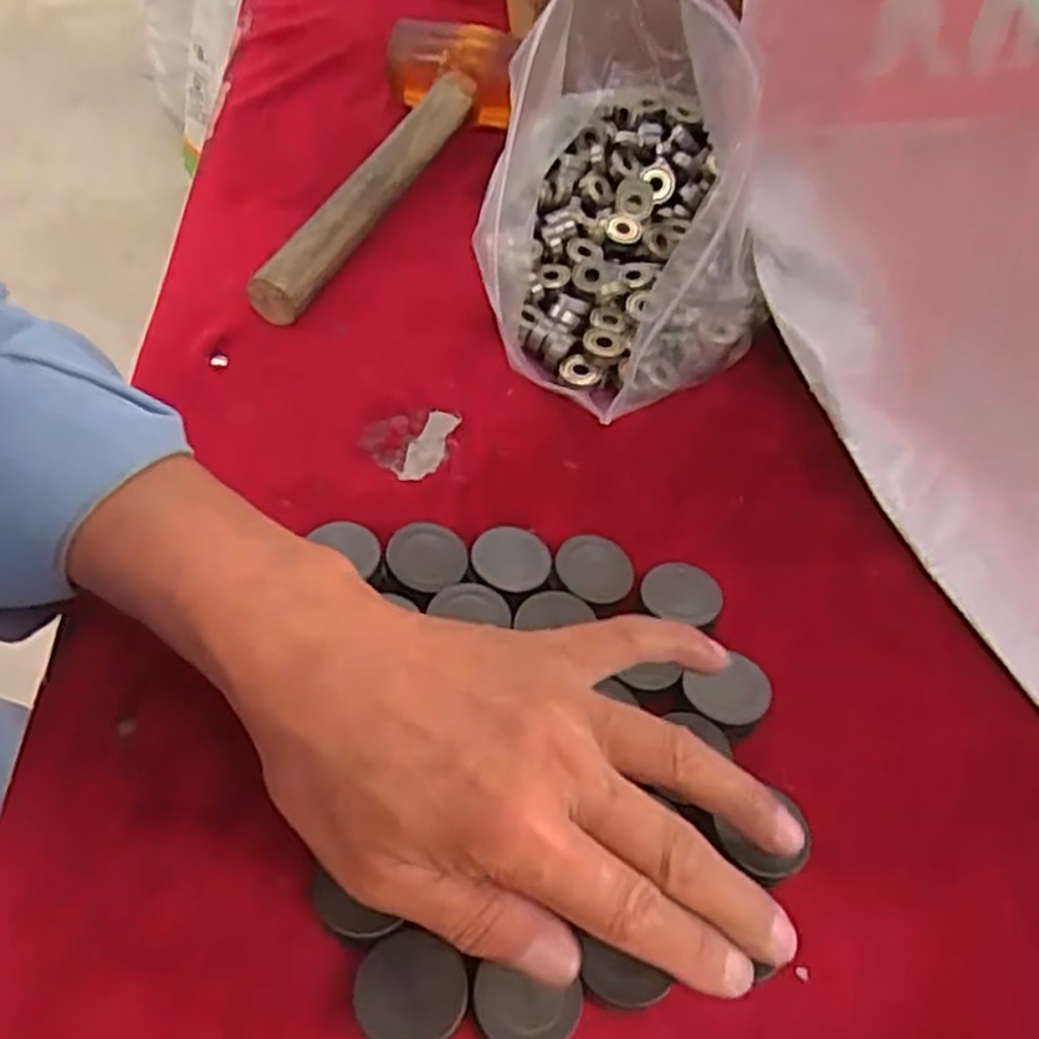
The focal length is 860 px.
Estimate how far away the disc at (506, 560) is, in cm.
34.9
